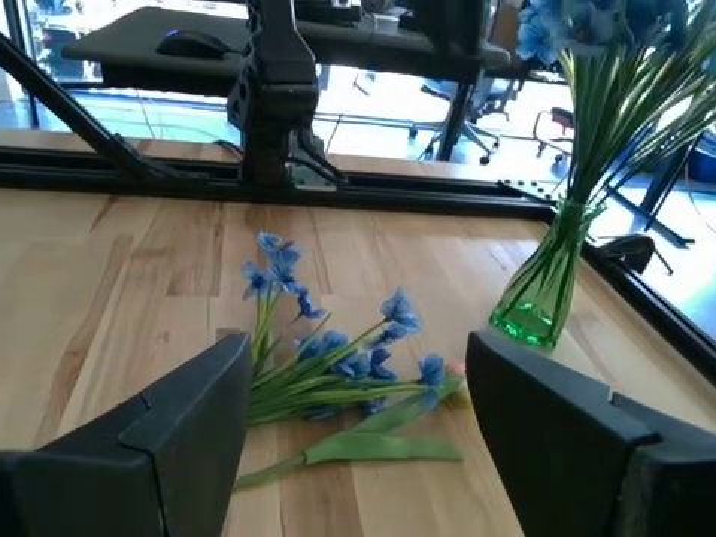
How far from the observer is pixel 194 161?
0.58 m

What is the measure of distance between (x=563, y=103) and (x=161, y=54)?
3.34 metres

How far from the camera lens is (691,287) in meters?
2.43

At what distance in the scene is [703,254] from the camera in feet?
9.06

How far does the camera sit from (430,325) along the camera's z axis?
16.66 inches

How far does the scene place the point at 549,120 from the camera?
11.746 ft

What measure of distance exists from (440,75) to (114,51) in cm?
58.3

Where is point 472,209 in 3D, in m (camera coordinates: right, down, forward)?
(0.142, -0.074, 0.624)

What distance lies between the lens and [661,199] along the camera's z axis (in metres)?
2.95

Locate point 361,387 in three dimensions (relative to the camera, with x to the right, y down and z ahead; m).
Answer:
(0.002, 0.077, 0.315)

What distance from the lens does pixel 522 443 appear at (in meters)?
0.08

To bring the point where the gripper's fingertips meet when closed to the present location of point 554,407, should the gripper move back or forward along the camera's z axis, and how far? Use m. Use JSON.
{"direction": "back", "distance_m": 0.035}

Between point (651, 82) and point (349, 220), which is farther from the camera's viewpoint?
point (349, 220)

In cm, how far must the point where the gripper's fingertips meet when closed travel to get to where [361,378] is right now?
21.6

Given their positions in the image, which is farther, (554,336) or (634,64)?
(554,336)

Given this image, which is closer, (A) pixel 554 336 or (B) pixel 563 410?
(B) pixel 563 410

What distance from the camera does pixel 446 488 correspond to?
0.29 metres

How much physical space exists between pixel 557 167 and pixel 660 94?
3477 mm

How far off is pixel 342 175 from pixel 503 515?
0.42m

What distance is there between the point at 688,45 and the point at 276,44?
0.35 meters

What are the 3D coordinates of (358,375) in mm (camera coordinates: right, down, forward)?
(0, 70, 319)

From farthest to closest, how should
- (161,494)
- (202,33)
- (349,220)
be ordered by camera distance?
(202,33)
(349,220)
(161,494)

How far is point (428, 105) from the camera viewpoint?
136.16 inches

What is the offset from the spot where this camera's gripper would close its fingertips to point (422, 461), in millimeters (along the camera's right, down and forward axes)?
(38, 102, 197)

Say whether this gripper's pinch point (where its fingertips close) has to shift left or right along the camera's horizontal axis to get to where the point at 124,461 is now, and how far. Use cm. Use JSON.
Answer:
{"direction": "left", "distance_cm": 2.8}

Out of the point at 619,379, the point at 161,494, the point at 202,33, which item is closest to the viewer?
the point at 161,494

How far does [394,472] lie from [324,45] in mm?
733
